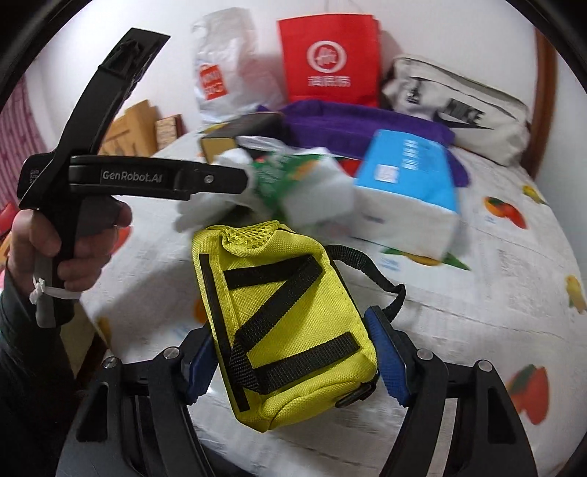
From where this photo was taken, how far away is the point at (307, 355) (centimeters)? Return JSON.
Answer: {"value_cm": 9.3}
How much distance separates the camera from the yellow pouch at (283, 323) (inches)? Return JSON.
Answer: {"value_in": 4.2}
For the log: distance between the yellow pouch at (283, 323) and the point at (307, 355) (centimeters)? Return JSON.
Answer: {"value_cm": 2.1}
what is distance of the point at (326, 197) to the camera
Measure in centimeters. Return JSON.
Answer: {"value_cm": 16.1}
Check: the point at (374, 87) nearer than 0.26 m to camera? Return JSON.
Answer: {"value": false}
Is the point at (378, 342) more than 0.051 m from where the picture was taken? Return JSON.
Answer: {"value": true}
